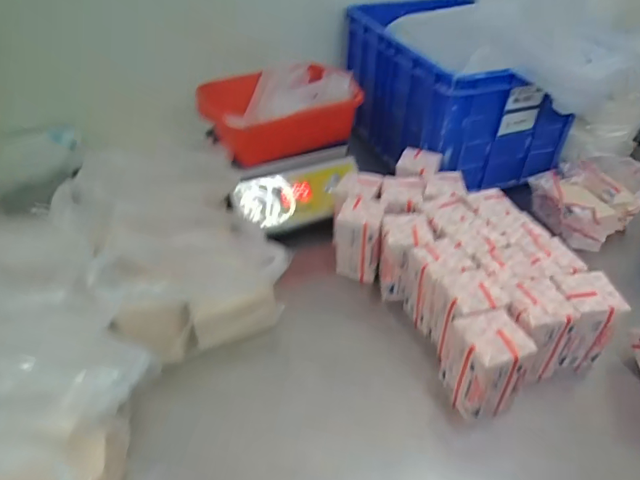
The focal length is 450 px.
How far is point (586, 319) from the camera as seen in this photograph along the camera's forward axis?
55.8 centimetres

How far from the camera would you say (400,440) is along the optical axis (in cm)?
56.7

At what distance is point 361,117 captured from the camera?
100.1 cm

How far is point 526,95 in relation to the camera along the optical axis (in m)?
0.848

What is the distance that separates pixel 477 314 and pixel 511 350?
0.194 feet

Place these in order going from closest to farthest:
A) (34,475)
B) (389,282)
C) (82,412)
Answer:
(34,475)
(82,412)
(389,282)

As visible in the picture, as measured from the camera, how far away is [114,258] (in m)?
0.542

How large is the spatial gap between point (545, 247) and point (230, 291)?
1.460 ft

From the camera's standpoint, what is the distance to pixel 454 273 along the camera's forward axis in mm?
597

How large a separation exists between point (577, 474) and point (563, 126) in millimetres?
652

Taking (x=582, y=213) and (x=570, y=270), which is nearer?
(x=570, y=270)

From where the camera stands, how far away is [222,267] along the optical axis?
58.9 cm

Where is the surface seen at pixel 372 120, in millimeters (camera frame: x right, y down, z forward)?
(115, -265, 1001)

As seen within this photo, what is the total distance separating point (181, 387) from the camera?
24.14 inches

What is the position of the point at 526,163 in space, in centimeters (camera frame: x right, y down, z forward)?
(43.5, -16.1, 95.2)

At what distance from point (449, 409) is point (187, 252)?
0.392 metres

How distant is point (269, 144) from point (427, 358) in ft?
1.538

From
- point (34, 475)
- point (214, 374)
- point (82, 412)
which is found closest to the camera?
point (34, 475)

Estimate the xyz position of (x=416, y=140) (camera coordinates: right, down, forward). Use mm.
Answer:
(204, -210, 960)

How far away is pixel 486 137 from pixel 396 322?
0.417m

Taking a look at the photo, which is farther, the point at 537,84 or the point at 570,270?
the point at 537,84

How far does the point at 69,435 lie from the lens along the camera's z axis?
45.6cm

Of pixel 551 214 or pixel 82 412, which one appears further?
pixel 551 214
